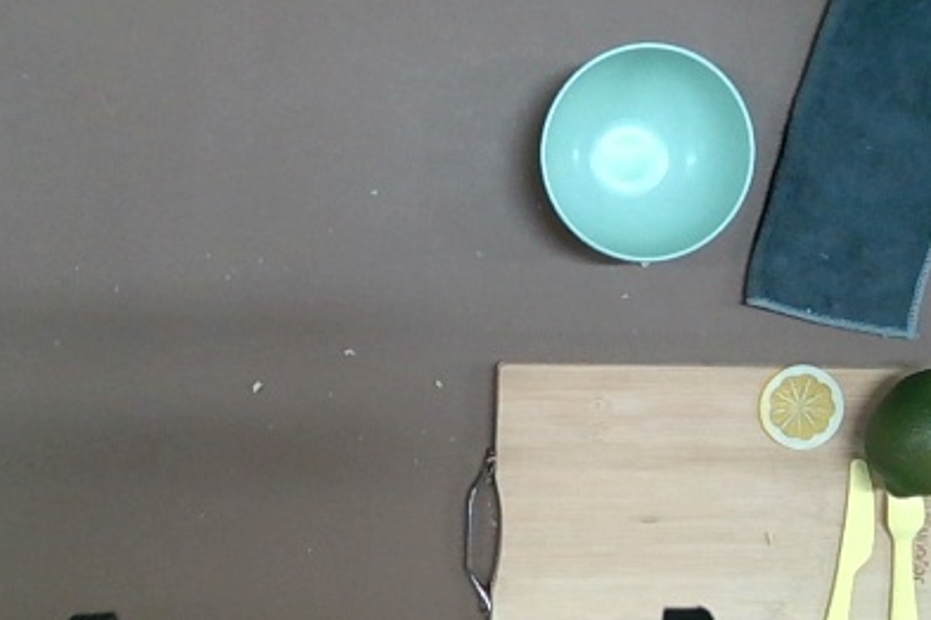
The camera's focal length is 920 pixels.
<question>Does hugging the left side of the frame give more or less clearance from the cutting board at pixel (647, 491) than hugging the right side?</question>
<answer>more</answer>
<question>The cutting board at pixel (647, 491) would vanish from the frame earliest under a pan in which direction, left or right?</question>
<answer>left</answer>
